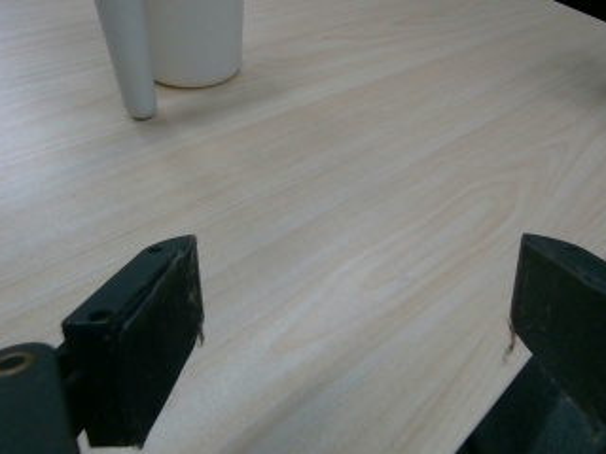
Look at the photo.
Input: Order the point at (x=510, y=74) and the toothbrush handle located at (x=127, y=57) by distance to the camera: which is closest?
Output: the toothbrush handle located at (x=127, y=57)
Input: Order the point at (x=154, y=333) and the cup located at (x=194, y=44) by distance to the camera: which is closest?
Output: the point at (x=154, y=333)
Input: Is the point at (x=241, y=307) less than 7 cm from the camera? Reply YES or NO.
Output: NO
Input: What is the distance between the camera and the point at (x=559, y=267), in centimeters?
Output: ~7.7 cm
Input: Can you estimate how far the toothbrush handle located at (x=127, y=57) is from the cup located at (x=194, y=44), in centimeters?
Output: ~4.9 cm
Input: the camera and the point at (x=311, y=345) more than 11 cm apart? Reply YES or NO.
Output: YES
